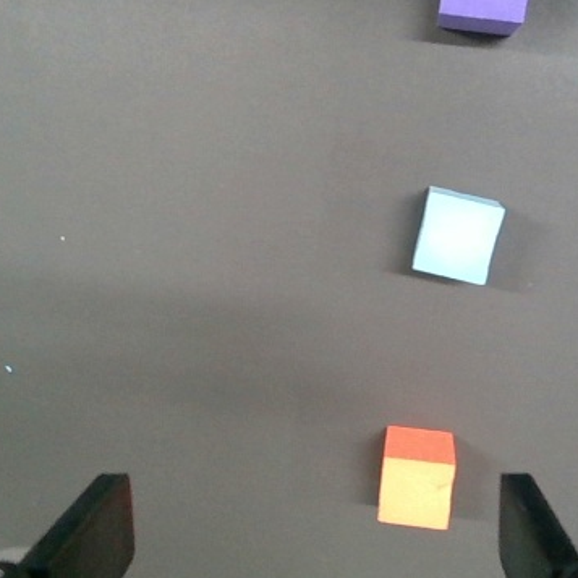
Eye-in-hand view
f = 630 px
1. Before I do anything, I need to know how wide the orange block is.
Approx. 5.9 cm.
2. From where this photo was taken, how far away is the orange block?
Approx. 53.1 cm.
